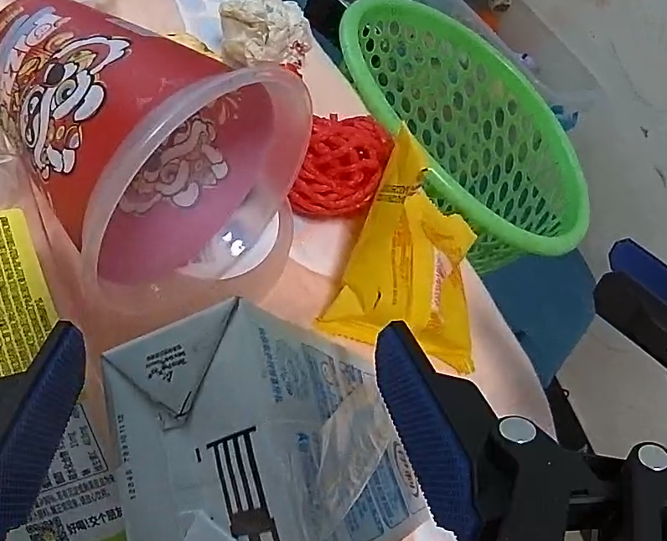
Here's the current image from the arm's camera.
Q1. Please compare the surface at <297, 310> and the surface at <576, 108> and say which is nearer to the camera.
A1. The surface at <297, 310>

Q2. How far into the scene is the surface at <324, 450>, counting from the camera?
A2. 10.5 cm

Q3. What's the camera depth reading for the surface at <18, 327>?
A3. 11.1 cm

